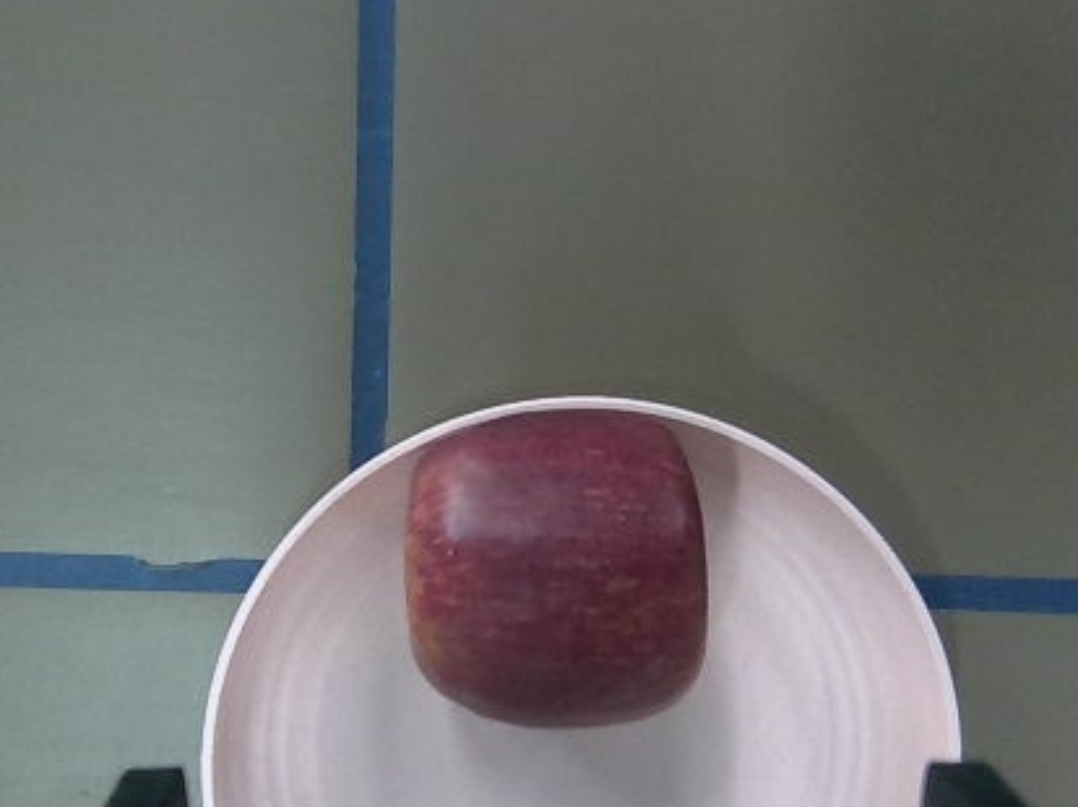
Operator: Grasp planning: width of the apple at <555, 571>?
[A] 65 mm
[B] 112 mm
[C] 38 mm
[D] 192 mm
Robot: A
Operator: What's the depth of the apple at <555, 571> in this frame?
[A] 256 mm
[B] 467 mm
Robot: A
